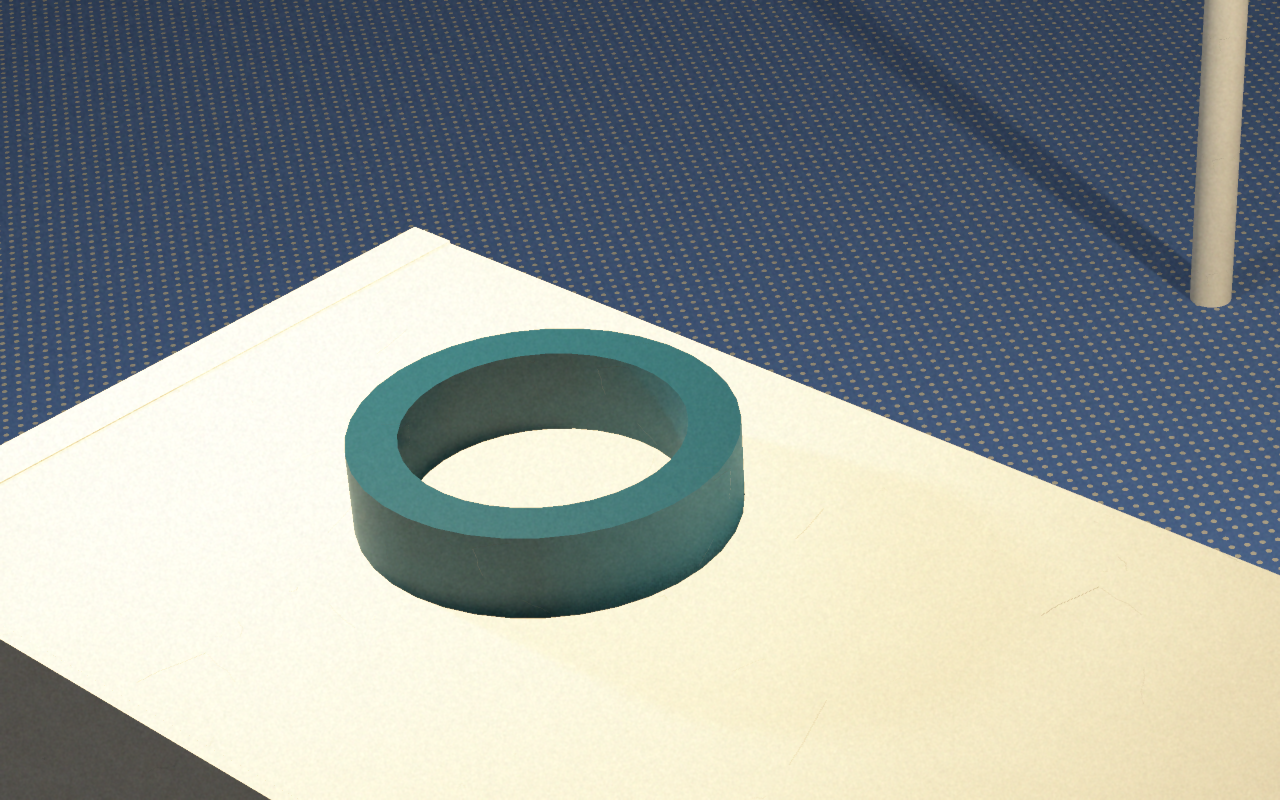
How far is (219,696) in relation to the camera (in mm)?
705

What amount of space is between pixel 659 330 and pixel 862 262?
4.055ft

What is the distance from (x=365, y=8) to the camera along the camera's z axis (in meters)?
2.507

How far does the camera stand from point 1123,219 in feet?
6.901

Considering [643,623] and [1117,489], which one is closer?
[643,623]

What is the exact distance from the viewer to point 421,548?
726 mm

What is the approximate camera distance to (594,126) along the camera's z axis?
7.490ft

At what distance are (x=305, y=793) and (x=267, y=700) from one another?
0.038 metres

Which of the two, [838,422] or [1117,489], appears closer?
[838,422]

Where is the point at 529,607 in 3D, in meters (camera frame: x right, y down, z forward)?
(-0.027, 0.052, 0.724)

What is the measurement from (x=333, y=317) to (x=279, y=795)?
22.4 cm

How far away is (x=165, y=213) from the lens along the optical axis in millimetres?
2195

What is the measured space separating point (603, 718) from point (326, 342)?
20.3 centimetres

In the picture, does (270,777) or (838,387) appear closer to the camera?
(270,777)

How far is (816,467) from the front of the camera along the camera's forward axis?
0.778 metres

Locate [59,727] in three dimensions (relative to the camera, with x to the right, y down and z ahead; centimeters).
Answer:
(-14.5, 8.2, 72.9)

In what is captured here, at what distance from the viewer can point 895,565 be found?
0.737 meters

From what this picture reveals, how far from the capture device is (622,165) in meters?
2.222

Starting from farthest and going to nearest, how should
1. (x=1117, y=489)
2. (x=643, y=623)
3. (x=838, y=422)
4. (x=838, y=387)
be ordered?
(x=838, y=387) → (x=1117, y=489) → (x=838, y=422) → (x=643, y=623)

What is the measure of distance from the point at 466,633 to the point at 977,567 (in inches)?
5.10

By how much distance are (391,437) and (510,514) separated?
0.167 feet

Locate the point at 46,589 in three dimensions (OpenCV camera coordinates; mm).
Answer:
(-153, 49, 749)

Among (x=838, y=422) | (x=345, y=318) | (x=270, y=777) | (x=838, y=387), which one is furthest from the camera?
(x=838, y=387)
